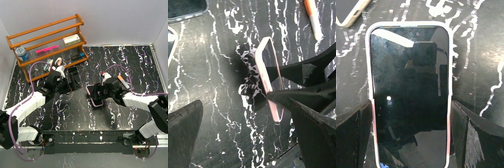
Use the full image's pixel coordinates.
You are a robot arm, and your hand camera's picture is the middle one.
How far would my fingertips travel in a straight line to get to the dark phone at (178,7)? (in centimeters)
about 16.2 cm
